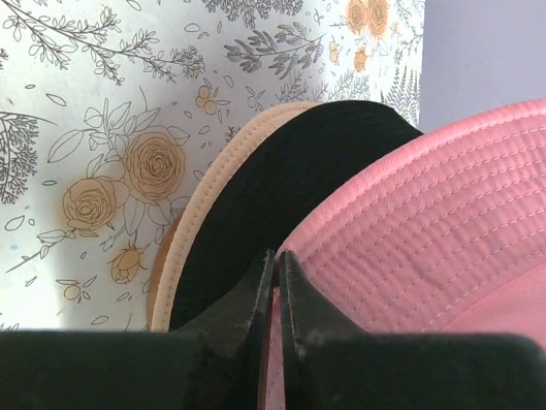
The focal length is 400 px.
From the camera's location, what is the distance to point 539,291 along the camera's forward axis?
0.127 m

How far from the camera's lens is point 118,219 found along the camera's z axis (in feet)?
0.691

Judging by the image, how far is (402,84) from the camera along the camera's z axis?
0.442 metres

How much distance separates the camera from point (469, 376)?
3.1cm

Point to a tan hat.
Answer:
(191, 231)

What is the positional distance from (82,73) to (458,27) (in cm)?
47.0

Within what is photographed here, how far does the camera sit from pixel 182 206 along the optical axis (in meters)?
0.241

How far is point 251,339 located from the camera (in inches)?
2.79

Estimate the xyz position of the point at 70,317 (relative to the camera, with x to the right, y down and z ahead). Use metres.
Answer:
(-0.100, 0.056, 0.199)

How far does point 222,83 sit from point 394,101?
0.251 meters

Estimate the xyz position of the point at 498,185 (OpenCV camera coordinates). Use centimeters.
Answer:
(8.1, -0.7, 14.1)

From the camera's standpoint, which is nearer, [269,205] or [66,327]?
[269,205]

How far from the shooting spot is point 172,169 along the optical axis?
0.232 metres

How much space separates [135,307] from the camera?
22.7 centimetres

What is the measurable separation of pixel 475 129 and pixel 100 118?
167mm

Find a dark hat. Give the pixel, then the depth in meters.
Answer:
(261, 190), 0.161 meters

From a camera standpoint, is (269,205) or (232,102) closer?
(269,205)

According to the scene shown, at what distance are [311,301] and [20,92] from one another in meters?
0.154
